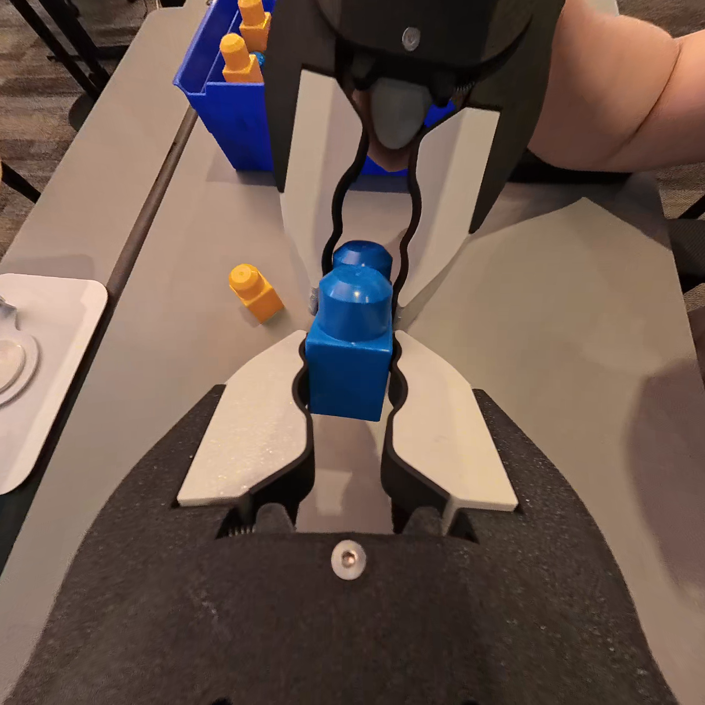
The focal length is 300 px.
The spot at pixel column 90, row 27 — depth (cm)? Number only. 188.5
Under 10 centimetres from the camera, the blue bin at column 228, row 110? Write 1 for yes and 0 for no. 0
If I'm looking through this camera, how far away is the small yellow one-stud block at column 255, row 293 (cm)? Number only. 27.3
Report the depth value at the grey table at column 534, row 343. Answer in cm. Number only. 28.0
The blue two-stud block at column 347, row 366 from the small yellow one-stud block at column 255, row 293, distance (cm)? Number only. 19.5
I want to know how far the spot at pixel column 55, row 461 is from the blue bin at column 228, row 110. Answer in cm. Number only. 38.3
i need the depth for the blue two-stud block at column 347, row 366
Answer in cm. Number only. 10.9
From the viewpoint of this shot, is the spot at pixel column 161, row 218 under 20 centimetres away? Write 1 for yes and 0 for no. 0
